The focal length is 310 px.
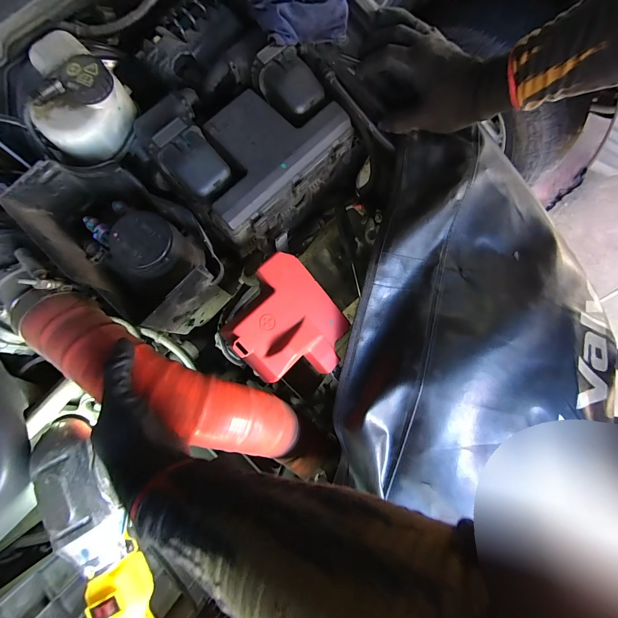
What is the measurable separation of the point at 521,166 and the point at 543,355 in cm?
103.9

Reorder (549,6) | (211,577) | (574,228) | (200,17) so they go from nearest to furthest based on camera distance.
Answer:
(211,577) < (200,17) < (549,6) < (574,228)

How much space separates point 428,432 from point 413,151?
1.124 ft

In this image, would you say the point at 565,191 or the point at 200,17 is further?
the point at 565,191

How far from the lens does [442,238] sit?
39.5 cm

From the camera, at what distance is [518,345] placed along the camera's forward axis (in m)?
0.369

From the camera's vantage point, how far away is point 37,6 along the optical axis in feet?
1.187

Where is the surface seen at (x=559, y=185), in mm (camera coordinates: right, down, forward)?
(1252, -617, 1569)

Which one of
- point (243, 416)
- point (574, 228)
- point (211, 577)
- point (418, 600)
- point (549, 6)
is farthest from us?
point (574, 228)

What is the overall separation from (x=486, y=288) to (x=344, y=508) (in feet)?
1.034

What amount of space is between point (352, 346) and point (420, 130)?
0.917 ft

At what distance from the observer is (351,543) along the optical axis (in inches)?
6.45

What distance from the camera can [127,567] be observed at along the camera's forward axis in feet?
1.042

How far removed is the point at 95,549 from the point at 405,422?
343 mm

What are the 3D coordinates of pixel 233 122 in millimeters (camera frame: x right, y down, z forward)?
(-96, -235, 395)

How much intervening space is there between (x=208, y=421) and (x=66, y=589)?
27.4 cm

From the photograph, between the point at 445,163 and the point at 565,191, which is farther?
the point at 565,191

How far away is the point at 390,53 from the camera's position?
0.358m

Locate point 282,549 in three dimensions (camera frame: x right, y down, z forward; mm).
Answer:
(-14, 131, 171)

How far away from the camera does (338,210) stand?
0.548m

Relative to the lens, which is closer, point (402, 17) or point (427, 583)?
point (427, 583)

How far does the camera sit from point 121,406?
272 millimetres

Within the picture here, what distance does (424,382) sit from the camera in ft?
1.177
